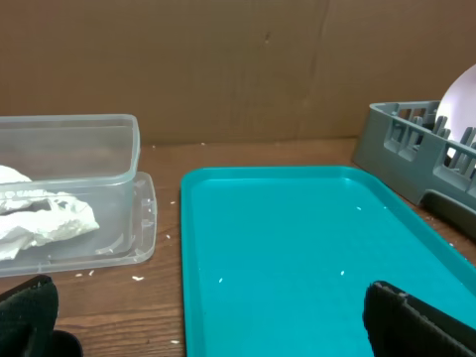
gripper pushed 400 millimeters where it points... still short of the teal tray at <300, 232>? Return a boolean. False
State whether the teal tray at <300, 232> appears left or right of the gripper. Right.
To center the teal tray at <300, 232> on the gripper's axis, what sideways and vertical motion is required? 109 millimeters right / 160 millimeters down.
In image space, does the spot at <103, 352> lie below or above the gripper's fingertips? Below.
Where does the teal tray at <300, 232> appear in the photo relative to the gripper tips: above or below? Above.
